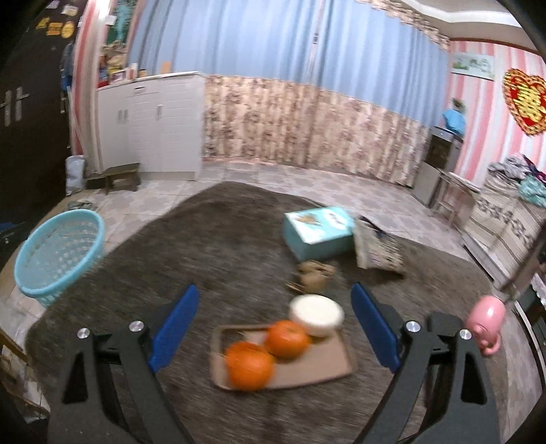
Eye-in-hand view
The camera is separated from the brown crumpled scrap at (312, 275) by 0.8 feet.
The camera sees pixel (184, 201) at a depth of 1.4 feet.
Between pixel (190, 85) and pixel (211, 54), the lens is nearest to pixel (190, 85).
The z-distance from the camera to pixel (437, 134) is 6.1 feet.
